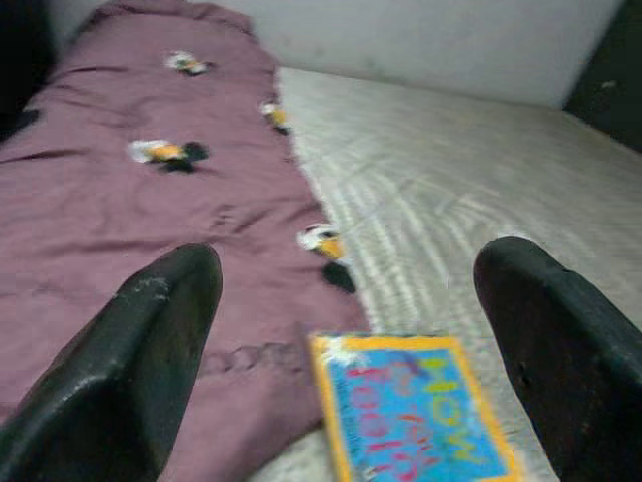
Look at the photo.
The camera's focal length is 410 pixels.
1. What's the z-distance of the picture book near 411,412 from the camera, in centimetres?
Roughly 39.2 cm.
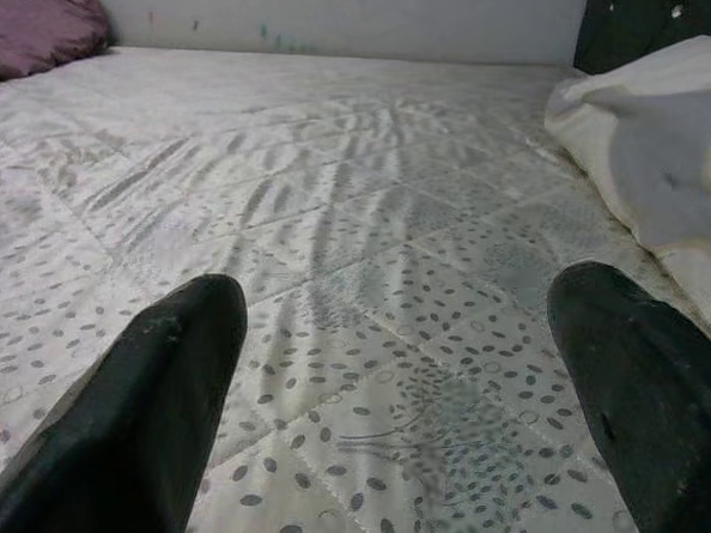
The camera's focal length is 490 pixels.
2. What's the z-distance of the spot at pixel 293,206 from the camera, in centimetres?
Roughly 48.2 cm.
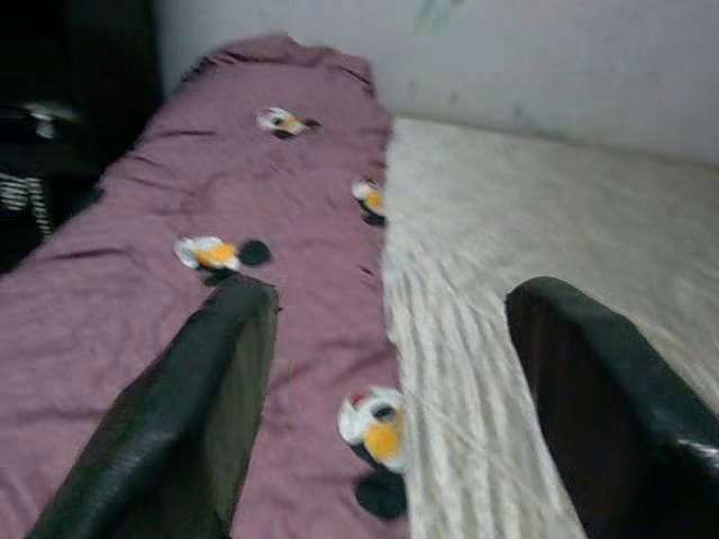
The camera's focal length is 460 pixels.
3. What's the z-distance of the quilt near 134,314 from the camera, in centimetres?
Roughly 54.7 cm.
